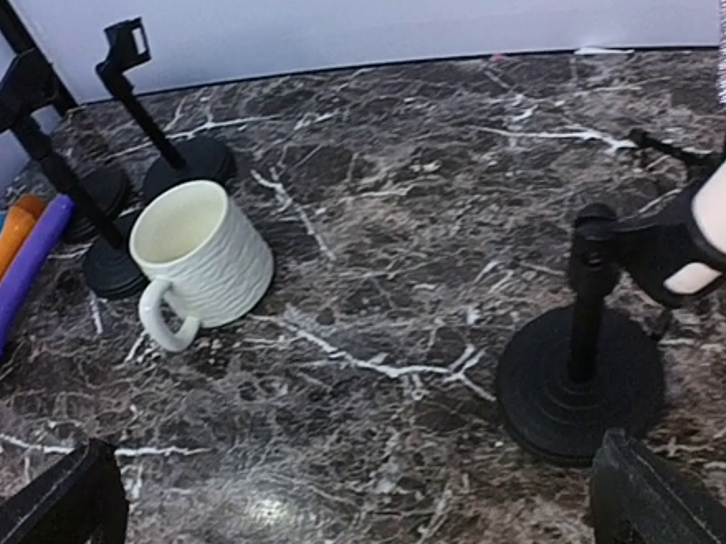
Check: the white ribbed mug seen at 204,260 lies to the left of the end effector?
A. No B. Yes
B
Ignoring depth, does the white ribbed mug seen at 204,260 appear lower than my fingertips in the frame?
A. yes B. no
B
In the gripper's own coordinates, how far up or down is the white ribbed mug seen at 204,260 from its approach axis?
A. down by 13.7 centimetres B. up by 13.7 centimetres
A
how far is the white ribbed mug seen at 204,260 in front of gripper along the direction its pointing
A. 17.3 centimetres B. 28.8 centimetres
B
